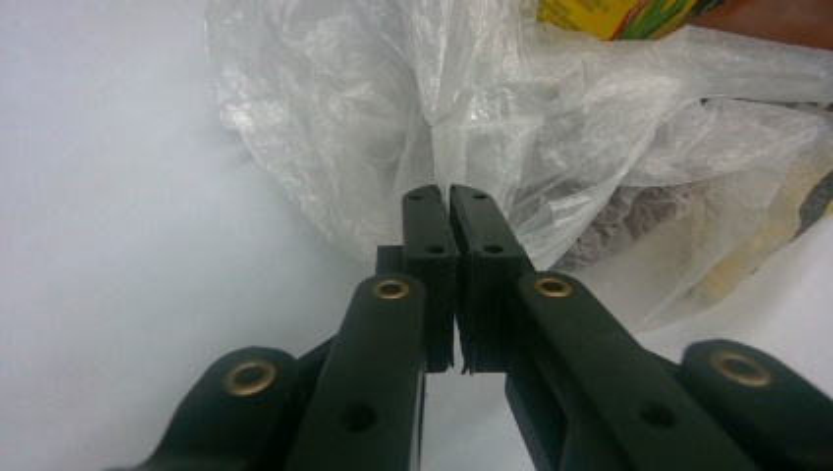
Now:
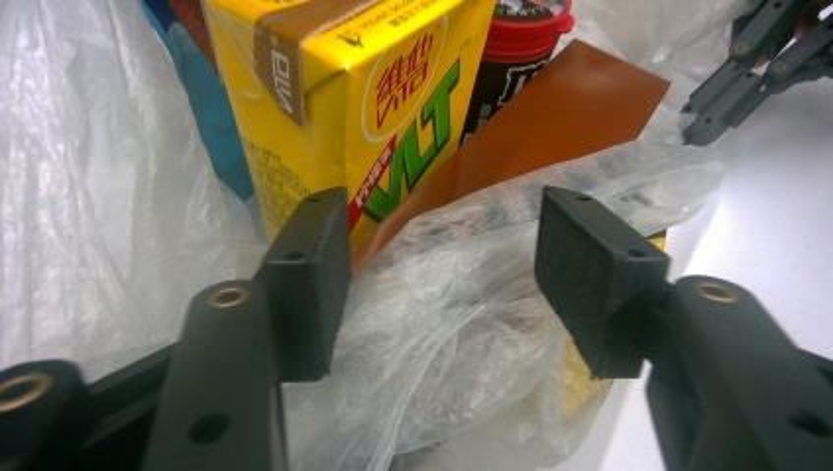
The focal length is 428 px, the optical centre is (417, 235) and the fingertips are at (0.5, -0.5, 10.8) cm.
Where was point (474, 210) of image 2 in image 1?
[721, 57]
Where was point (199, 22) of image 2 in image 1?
out of view
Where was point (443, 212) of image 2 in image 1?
[708, 51]
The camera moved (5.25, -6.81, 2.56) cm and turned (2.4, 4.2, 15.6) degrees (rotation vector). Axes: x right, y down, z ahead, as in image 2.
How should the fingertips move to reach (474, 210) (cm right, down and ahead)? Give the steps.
In image 1: (721, 57)
Lens distortion: small
Without the rotation = (721, 57) rotated by (-2.4, -4.2, -15.6) degrees = (619, 18)
Disparity in y = 18 - 210 = -192 px
Pixels from centre = 18 - 235 = -217 px
Depth = (focal length * move down - pixels from centre * move ahead) / disparity = (428 * (-6.81) - (-217) * 2.56) / (-192) = (-2914.68 - (-555.52)) / (-192) = -2359.16 / (-192) = 12.3 cm
Right of the camera = (x - centre x) * depth / focal length = (474 - 417) * 12.3 / 428 = 1.6 cm
Down from the camera = (y - centre y) * depth / focal length = (210 - 235) * 12.3 / 428 = -0.7 cm
From the fingertips = (right, down, depth) - fingertips = (1.6, -0.7, 12.3) - (0.5, -0.5, 10.8) = (1.1, -0.2, 1.5) cm
Between the fingers? maybe
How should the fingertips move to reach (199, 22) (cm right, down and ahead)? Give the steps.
In image 1: out of view, so can't triangulate
Depth ~ 12.1 cm
Right of the camera = (x - centre x) * depth / focal length = (199 - 417) * 12.1 / 428 = -6.2 cm
Down from the camera = (y - centre y) * depth / focal length = (22 - 235) * 12.1 / 428 = -6.0 cm
From the fingertips = (right, down, depth) - fingertips = (-6.2, -6.0, 12.1) - (0.5, -0.5, 10.8) = (-6.7, -5.5, 1.3) cm
Between the fingers? no
